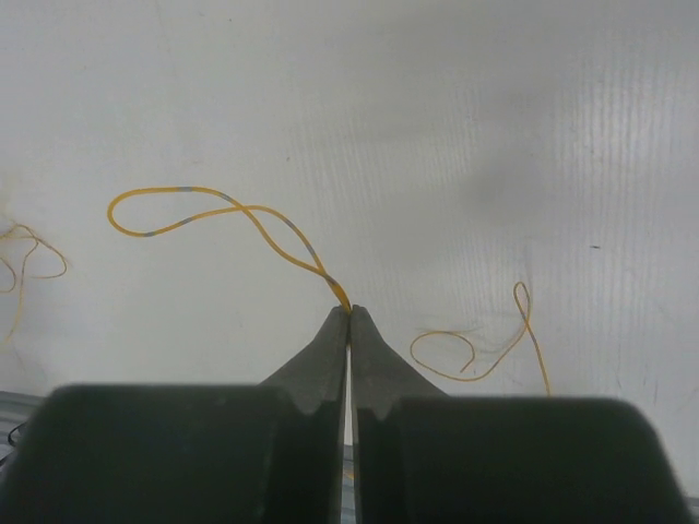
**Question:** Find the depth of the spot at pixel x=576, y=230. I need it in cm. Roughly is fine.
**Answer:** 28cm

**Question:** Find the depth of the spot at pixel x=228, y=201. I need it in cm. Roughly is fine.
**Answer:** 36cm

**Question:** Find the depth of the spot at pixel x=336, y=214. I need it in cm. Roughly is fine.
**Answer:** 33cm

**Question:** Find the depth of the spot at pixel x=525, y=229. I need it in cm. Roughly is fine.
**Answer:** 29cm

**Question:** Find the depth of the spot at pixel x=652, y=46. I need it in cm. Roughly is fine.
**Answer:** 23cm

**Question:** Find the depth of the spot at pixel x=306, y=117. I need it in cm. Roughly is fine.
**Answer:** 32cm

